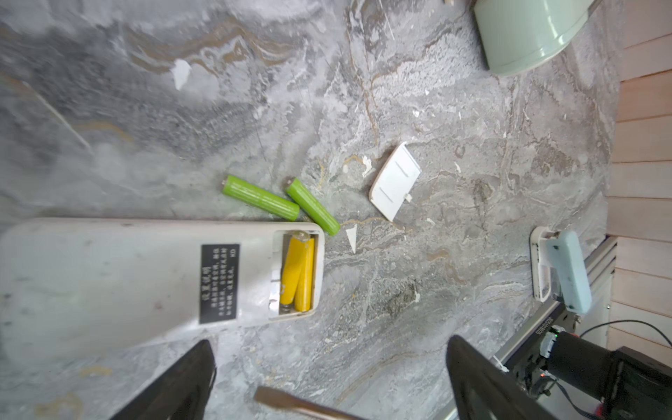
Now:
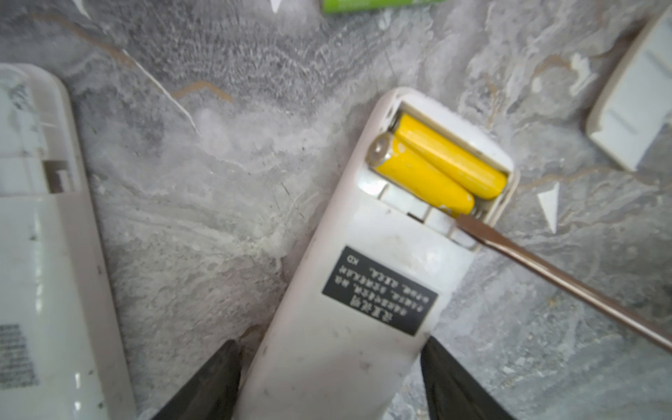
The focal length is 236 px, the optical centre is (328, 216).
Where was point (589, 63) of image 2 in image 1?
[371, 162]
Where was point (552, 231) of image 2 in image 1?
[353, 252]
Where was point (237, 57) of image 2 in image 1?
[141, 112]
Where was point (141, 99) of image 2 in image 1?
[37, 124]
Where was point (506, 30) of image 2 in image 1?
[330, 136]
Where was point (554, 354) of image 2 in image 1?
[355, 327]
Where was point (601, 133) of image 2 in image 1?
[374, 200]
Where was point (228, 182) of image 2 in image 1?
[119, 201]
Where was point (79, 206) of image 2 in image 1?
out of view
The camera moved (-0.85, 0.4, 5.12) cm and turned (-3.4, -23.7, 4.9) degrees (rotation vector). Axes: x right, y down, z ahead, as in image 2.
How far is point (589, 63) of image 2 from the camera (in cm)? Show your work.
In image 1: (371, 162)
Lens distortion: small, but non-square pixels can throw off triangulation
Depth ≈ 9.1 cm
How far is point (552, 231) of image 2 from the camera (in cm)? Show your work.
In image 1: (353, 252)
Lens distortion: small
Corrected for the turn = (353, 252) rotated by (3.4, 23.7, -4.9) degrees = (465, 235)
Parallax in x = 465 - 552 = -87 px
Pixels from centre = 465 - 328 = 137 px
Depth = (focal length · move right - pixels from centre · move ahead) / parallax = (236 · (-0.85) - 137 · 5.12) / (-87) = (-200.6 - 701.44) / (-87) = -902.04 / (-87) = 10.4 cm
